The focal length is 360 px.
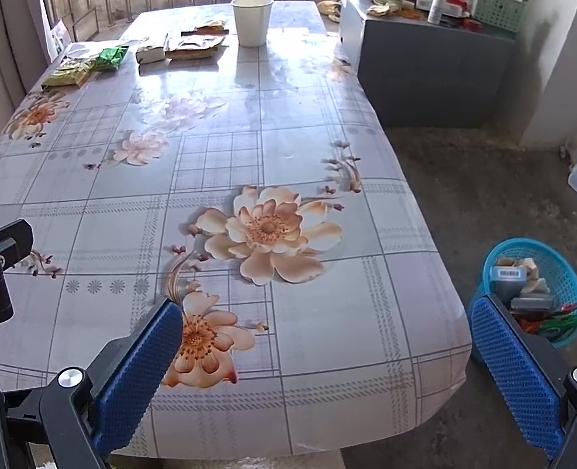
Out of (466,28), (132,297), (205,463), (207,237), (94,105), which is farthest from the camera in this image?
(466,28)

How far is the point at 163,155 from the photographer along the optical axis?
1.304 feet

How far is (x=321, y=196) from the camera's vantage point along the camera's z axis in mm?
355

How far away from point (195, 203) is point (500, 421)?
2.452 ft

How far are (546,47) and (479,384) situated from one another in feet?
3.69

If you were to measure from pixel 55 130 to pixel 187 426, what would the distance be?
1.465ft

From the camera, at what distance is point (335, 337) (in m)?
0.27

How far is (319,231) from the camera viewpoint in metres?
0.33

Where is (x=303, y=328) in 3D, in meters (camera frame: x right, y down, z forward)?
(0.010, 0.073, 0.272)

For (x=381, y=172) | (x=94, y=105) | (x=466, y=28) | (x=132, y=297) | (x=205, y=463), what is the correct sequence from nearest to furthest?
(x=205, y=463)
(x=132, y=297)
(x=381, y=172)
(x=94, y=105)
(x=466, y=28)

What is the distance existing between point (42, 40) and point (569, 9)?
1.88m

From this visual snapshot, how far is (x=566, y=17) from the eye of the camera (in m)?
0.75

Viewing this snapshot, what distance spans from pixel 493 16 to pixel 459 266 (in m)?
0.85

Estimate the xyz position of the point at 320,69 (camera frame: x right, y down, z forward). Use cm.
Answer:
(4.7, -26.0, 52.7)

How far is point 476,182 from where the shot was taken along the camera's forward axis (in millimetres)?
1044

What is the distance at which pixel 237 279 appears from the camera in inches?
11.83

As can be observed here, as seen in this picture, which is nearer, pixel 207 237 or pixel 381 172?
pixel 207 237

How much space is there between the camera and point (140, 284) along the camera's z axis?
0.30m

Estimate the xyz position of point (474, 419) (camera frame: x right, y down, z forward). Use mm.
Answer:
(380, 406, 621)

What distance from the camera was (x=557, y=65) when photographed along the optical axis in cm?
87.3

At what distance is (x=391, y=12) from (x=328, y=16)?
1.12m

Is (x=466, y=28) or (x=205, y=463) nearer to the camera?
(x=205, y=463)

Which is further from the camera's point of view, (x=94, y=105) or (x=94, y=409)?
(x=94, y=105)
